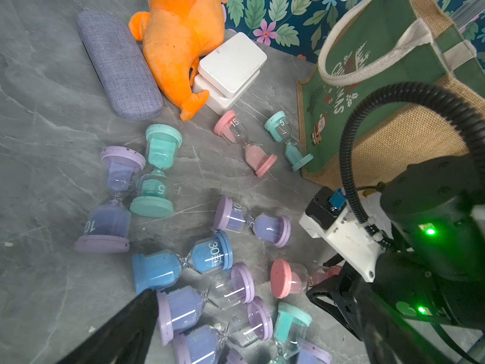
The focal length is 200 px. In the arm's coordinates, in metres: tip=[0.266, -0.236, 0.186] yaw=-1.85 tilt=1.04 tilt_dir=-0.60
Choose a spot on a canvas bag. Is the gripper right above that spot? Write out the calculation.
Canvas bag: at (396, 41)
Where the gripper would land: (193, 299)
Gap right in the image ≈ 0.171 m
Gap up in the image ≈ 0.267 m
Image right, in the arm's axes = (cos(yaw), sin(yaw)) = (cos(-1.85), sin(-1.85)) = (-0.276, -0.961)
Image up, in the arm's axes = (-sin(yaw), cos(yaw)) = (0.961, -0.276)
Move = gap right × image right + gap up × image up = 0.171 × (-0.276, -0.961) + 0.267 × (0.961, -0.276) = (0.209, -0.238) m
Target = tip + move = (0.266, -0.236) + (0.209, -0.238) = (0.475, -0.474) m
Length of the move = √(0.209² + (-0.238)²) = 0.317 m
Lined up (within 0.02 m)? 0.317 ≥ 0.02, so no
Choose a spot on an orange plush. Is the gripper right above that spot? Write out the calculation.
Orange plush: at (180, 32)
Where the gripper would land: (193, 299)
Gap right in the image ≈ -0.074 m
Gap up in the image ≈ 0.311 m
Image right, in the arm's axes = (cos(yaw), sin(yaw)) = (cos(-1.85), sin(-1.85)) = (-0.276, -0.961)
Image up, in the arm's axes = (-sin(yaw), cos(yaw)) = (0.961, -0.276)
Move = gap right × image right + gap up × image up = -0.074 × (-0.276, -0.961) + 0.311 × (0.961, -0.276) = (0.319, -0.015) m
Target = tip + move = (0.266, -0.236) + (0.319, -0.015) = (0.585, -0.251) m
Length of the move = √(0.319² + (-0.015)²) = 0.319 m
Lined up (within 0.02 m)? 0.319 ≥ 0.02, so no
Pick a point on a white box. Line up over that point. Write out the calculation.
White box: at (228, 67)
Where the gripper would land: (193, 299)
Gap right in the image ≈ 0.002 m
Gap up in the image ≈ 0.304 m
Image right, in the arm's axes = (cos(yaw), sin(yaw)) = (cos(-1.85), sin(-1.85)) = (-0.276, -0.961)
Image up, in the arm's axes = (-sin(yaw), cos(yaw)) = (0.961, -0.276)
Move = gap right × image right + gap up × image up = 0.002 × (-0.276, -0.961) + 0.304 × (0.961, -0.276) = (0.292, -0.086) m
Target = tip + move = (0.266, -0.236) + (0.292, -0.086) = (0.558, -0.322) m
Length of the move = √(0.292² + (-0.086)²) = 0.304 m
Lined up to begin with (within 0.02 m)? 0.304 ≥ 0.02, so no
